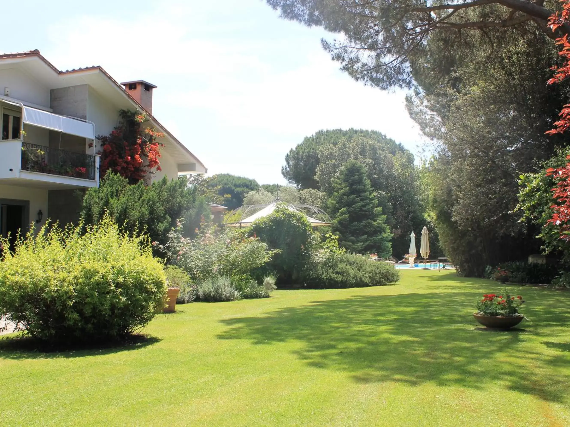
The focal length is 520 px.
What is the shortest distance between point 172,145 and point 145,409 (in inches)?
773

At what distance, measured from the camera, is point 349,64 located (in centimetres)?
1638

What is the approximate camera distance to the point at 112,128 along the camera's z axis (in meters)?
20.8

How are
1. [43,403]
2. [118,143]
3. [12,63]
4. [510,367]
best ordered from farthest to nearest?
[118,143]
[12,63]
[510,367]
[43,403]

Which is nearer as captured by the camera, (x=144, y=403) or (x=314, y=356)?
(x=144, y=403)

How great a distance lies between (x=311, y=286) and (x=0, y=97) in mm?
12738

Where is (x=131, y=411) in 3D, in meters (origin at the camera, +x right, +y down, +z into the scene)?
(-1.42, 1.83, 4.76)

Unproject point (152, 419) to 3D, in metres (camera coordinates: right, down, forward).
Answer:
(-1.17, 1.83, 4.56)

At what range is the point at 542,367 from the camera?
641cm

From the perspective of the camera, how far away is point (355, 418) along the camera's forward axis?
4641 millimetres

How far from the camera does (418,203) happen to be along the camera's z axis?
50.0 meters

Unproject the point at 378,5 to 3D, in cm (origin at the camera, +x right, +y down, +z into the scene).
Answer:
(259, -577, 1444)

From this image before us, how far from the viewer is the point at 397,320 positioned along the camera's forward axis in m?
10.3

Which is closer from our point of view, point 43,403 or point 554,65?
point 43,403

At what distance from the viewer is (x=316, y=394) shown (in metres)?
5.28

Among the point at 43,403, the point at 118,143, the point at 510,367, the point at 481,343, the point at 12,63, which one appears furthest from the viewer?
the point at 118,143

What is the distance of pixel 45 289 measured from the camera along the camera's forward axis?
7326 mm

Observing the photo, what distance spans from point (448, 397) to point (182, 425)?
2.63 m

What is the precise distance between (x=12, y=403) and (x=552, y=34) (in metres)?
15.3

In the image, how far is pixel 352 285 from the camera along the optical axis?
20.2 m

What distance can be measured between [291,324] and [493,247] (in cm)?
1749

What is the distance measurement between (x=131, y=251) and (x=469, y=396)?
5403mm
